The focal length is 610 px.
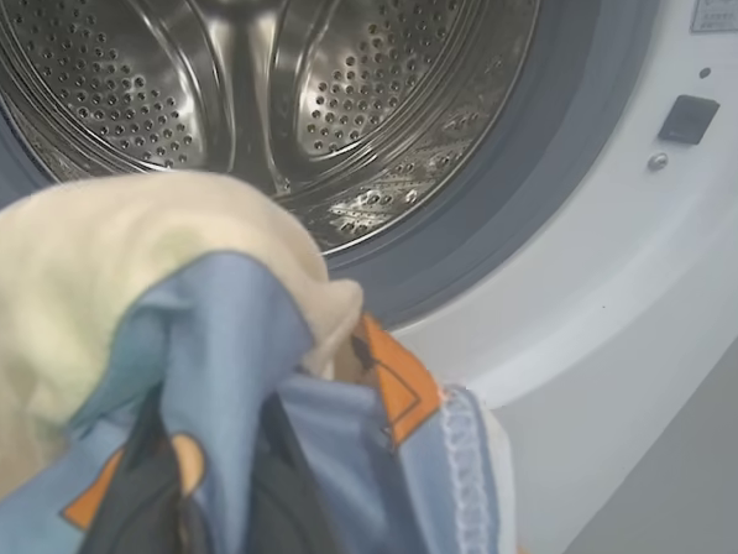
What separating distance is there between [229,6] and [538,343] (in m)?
0.389

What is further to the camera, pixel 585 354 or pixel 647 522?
pixel 647 522

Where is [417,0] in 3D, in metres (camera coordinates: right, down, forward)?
(0.044, -0.257, 0.586)

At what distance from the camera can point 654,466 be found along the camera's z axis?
0.805 metres

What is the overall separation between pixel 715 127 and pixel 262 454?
0.321m

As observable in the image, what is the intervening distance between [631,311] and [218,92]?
0.403 metres

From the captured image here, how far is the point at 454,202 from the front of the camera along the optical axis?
1.200ft

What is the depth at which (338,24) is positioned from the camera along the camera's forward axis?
0.581 metres

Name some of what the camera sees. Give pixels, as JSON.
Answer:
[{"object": "held clothes", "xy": [80, 306]}]

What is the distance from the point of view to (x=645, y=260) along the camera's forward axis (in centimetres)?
36.2

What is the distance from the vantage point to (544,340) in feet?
1.259

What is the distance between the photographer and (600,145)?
321mm

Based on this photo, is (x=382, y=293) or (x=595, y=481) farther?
(x=595, y=481)

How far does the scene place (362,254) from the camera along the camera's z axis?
383 mm

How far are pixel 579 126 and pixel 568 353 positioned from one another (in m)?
0.135

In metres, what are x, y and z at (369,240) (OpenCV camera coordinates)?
(-0.001, -0.023, 0.391)

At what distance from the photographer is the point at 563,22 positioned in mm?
302
